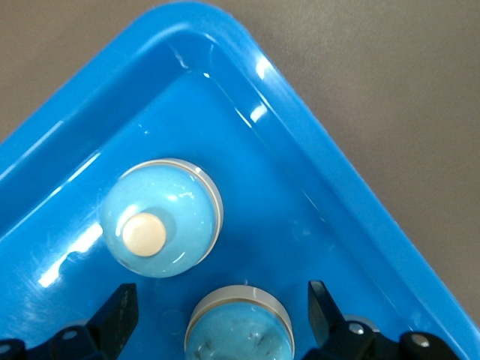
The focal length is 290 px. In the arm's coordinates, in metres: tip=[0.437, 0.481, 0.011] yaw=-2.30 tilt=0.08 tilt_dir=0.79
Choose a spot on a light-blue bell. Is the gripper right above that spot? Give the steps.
Light-blue bell: pixel (238, 330)
Going straight down, the gripper lands at: (225, 277)
Error right in the picture: about 0.011 m
Error up in the picture: about -0.014 m
Picture right, in the arm's axes = (cos(yaw), sin(yaw)) = (cos(-2.30), sin(-2.30)) = (-0.666, -0.746)
Picture up, in the arm's axes = (-sin(yaw), cos(yaw)) = (0.746, -0.666)
Move = error right * picture right + error up * picture up = 0.011 * (-0.666, -0.746) + (-0.014) * (0.746, -0.666) = (-0.018, 0.001) m
New position = tip + move = (0.437, 0.481) + (-0.018, 0.001) = (0.419, 0.482) m
Length of the move = sqrt((-0.018)^2 + 0.001^2) = 0.018 m
Lined up (within 0.02 m)? 0.018 < 0.02, so yes
